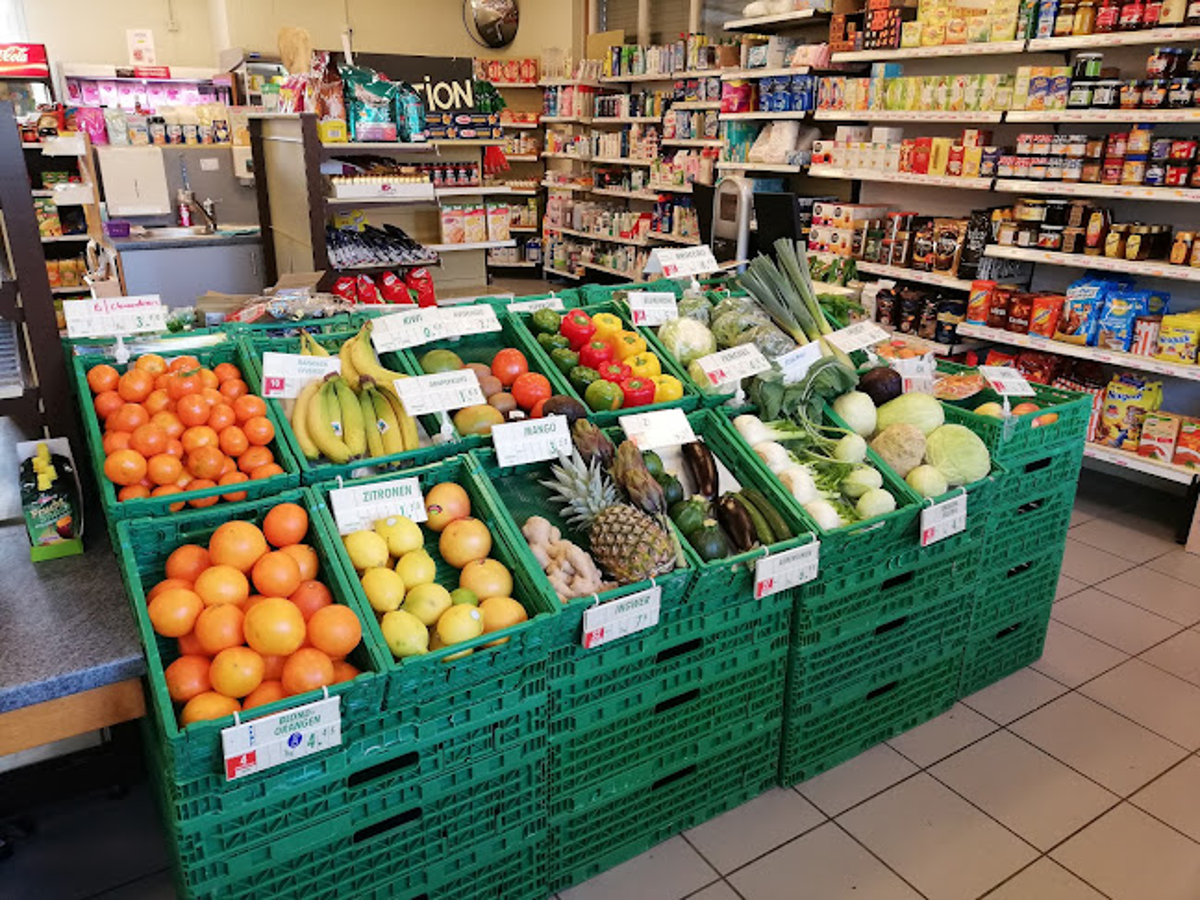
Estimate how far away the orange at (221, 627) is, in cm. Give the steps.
Endpoints: (213, 604), (213, 657)
Real span ≈ 10.0 cm
Apparent span = 657 − 604 = 53 px
Focal length ≈ 880 px
Depth = focal length × real span ÷ apparent span = 880 × 10.0 ÷ 53 = 166.0 cm
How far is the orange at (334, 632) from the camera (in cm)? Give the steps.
Endpoints: (335, 604), (335, 660)
Real span ≈ 10.8 cm
Apparent span = 660 − 604 = 56 px
Depth = focal length × real span ÷ apparent span = 880 × 10.8 ÷ 56 = 169.7 cm
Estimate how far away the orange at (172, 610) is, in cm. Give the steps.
Endpoints: (147, 609), (203, 609)
Real span ≈ 10.8 cm
Apparent span = 203 − 147 = 56 px
Depth = focal length × real span ÷ apparent span = 880 × 10.8 ÷ 56 = 169.7 cm
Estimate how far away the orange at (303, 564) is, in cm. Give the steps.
Endpoints: (292, 545), (315, 579)
Real span ≈ 8.9 cm
Apparent span = √((315 − 292)² + (579 − 545)²) = 41 px
Depth = focal length × real span ÷ apparent span = 880 × 8.9 ÷ 41 = 191.0 cm
